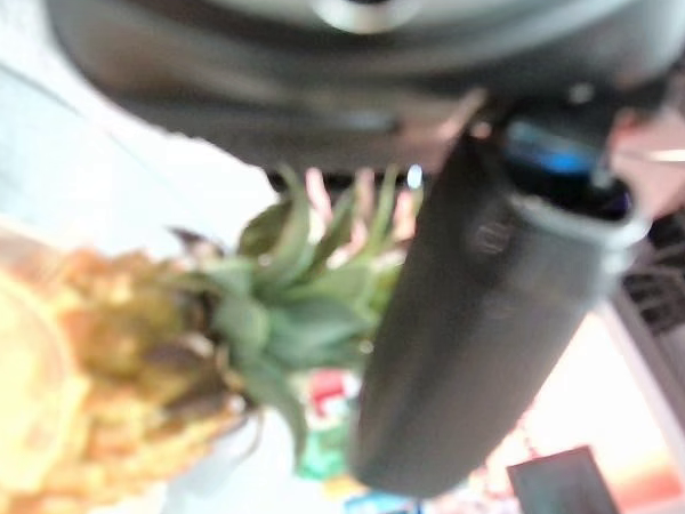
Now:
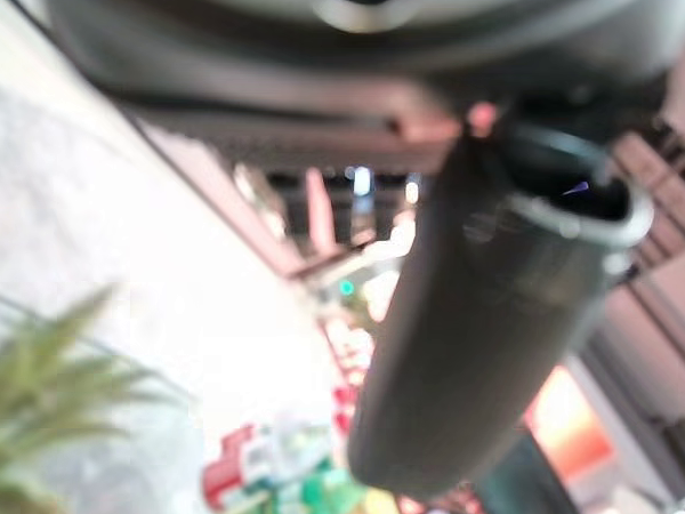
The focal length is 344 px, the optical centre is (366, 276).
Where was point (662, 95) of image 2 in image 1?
on the gripper
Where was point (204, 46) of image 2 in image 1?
on the gripper
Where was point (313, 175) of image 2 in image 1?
on the gripper
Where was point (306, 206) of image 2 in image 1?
on the gripper
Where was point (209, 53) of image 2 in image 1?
on the gripper
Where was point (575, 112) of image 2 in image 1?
on the gripper
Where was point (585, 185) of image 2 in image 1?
on the gripper
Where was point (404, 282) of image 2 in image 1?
on the gripper
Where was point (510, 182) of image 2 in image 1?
on the gripper
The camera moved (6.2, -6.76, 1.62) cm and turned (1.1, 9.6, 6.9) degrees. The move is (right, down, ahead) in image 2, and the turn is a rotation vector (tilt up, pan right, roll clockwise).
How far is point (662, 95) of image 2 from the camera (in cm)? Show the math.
Match in image 1: it moves with the camera, so can't triangulate
Depth ≈ 4.4 cm
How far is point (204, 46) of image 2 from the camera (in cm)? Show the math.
Match in image 1: it moves with the camera, so can't triangulate
Depth ≈ 4.1 cm
